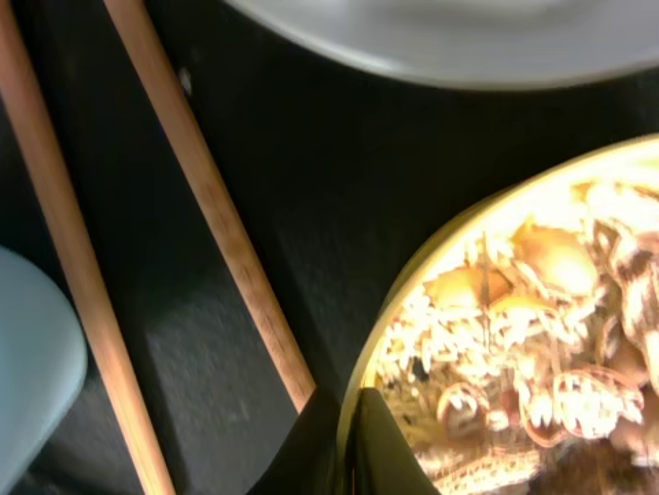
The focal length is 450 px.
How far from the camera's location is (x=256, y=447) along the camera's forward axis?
0.438ft

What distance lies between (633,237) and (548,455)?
0.052 m

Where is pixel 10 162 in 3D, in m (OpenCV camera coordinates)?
(-0.081, -0.021, 0.115)

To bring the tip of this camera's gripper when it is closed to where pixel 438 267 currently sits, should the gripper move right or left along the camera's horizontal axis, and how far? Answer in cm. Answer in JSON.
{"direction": "right", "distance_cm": 2.1}

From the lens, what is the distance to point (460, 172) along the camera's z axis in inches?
4.20

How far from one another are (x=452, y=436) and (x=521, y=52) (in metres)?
0.085

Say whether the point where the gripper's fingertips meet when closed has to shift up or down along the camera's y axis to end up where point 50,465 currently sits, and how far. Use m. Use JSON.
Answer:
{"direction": "down", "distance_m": 0.033}

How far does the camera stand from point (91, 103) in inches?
4.28

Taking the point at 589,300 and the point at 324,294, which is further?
the point at 324,294

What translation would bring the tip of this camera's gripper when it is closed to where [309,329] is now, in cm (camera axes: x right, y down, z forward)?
(-0.8, -1.3, 2.6)

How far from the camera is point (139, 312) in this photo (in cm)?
12.4

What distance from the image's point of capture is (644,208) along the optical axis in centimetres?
9.1

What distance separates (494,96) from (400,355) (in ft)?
0.208

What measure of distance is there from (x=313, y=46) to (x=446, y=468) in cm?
9.4

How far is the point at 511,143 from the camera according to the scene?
10.4 cm

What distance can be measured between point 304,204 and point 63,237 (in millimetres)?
62

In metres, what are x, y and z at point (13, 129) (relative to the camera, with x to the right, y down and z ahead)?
(-0.078, -0.029, 0.112)

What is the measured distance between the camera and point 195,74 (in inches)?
4.14

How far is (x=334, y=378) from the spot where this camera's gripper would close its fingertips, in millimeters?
30

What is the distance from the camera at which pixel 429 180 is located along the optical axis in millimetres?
108

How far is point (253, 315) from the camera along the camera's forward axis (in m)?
0.117

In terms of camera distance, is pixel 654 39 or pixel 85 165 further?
pixel 85 165

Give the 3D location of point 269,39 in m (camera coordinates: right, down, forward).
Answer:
(-0.014, -0.047, 0.102)

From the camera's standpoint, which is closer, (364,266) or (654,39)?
(654,39)
